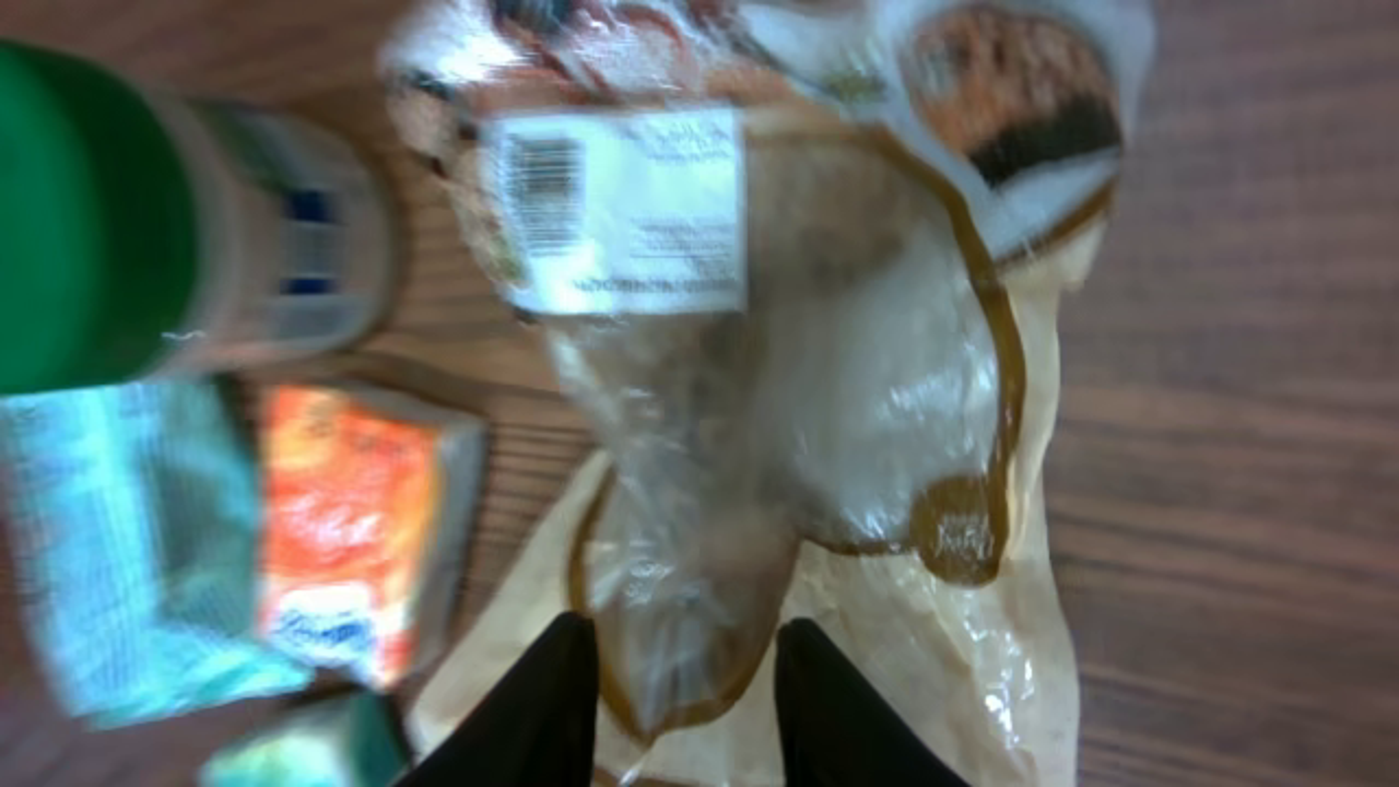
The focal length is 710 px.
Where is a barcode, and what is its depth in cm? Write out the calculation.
Position in the image: (541, 160)
Endpoints: (544, 138), (544, 254)
Apparent size = 254 - 138 = 116 px
True size ≈ 2.2 cm
Distance = focal length · true size / apparent size = 710 · 2.2 / 116 = 13.5 cm
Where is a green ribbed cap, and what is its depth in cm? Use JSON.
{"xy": [99, 226], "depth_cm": 12.2}
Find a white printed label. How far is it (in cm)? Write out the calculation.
Position in the image: (615, 186)
Endpoints: (500, 217), (741, 209)
Apparent size = √((741 - 500)² + (217 - 209)²) = 241 px
True size ≈ 4.6 cm
Distance = focal length · true size / apparent size = 710 · 4.6 / 241 = 13.6 cm
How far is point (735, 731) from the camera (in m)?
0.147
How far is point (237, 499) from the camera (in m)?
0.212
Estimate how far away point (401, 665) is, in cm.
19.0
